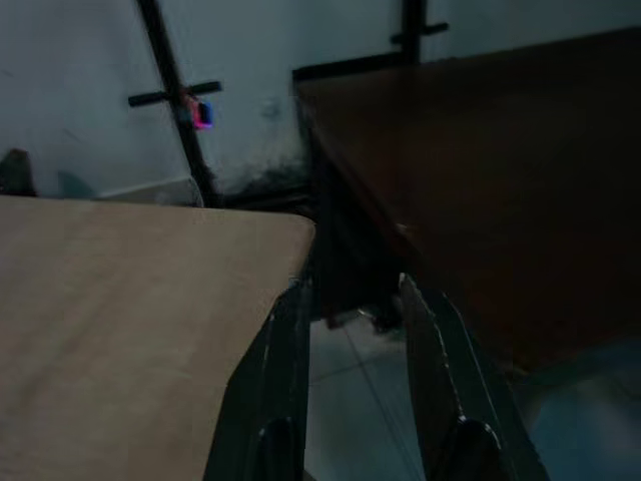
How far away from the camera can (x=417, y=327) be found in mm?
91

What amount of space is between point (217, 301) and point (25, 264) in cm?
19.1

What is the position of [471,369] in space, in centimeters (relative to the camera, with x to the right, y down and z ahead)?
(2.6, 2.3, 7.2)

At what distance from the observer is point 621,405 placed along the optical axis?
0.883 m

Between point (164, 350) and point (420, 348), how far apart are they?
0.229 metres

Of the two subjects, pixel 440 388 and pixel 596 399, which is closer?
pixel 440 388

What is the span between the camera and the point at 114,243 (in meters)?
0.373

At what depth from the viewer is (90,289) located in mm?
324

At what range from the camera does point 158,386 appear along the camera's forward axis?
25.1cm

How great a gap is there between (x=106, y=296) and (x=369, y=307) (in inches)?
30.51

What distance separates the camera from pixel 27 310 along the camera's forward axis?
12.18 inches

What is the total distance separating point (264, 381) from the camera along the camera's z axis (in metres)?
0.071

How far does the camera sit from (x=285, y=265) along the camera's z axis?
0.334 meters

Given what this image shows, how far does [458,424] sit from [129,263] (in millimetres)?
340

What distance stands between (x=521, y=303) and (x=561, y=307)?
0.027 metres

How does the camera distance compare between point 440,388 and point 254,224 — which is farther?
point 254,224

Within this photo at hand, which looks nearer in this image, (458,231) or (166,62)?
(458,231)

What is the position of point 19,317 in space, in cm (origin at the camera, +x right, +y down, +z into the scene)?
(-22.7, 5.8, 30.4)

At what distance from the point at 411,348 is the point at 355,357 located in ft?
3.228

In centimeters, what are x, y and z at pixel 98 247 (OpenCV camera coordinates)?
(-20.4, 0.7, 36.9)

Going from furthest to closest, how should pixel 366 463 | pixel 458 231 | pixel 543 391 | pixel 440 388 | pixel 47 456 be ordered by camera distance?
pixel 366 463
pixel 458 231
pixel 543 391
pixel 47 456
pixel 440 388

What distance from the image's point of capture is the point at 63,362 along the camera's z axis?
0.268 metres

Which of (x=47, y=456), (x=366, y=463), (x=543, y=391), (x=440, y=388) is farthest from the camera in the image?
(x=366, y=463)
